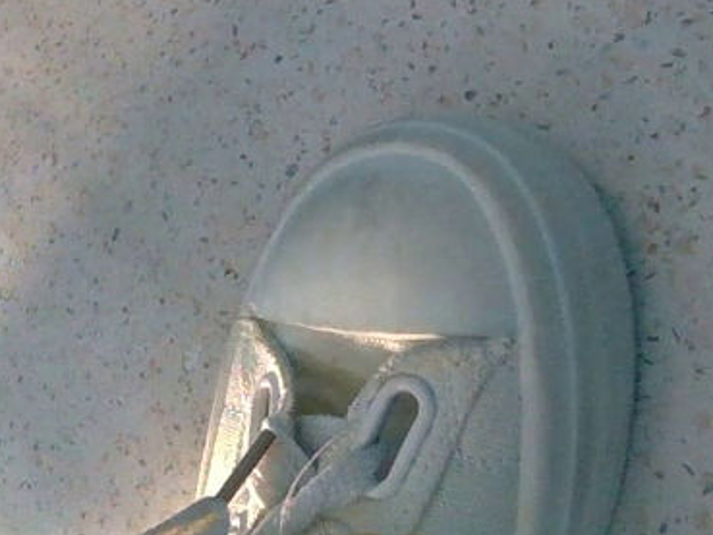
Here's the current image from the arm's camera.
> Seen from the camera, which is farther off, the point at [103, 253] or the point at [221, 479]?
The point at [103, 253] is the more distant one.
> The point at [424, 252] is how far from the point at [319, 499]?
Roughly 5.1 cm in a straight line.
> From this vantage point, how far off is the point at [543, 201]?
Its depth is about 14.8 cm.
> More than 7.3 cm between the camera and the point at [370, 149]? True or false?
true
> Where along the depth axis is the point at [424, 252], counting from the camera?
It's roughly 14.6 cm from the lens.
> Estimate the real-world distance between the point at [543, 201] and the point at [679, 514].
Looks like 7.4 cm.
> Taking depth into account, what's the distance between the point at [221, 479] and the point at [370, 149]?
I'd say 8.4 cm.
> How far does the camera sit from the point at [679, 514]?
Approximately 15.7 cm.
